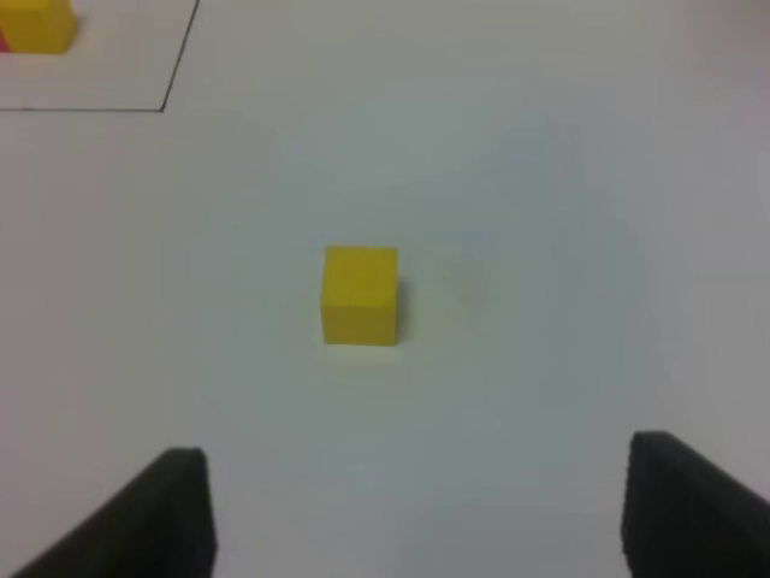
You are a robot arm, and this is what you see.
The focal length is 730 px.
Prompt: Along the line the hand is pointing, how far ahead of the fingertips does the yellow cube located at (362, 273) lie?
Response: In the gripper's forward direction, the gap from the tips to the yellow cube located at (362, 273) measures 26.5 cm.

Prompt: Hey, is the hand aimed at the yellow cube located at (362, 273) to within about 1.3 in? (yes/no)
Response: no

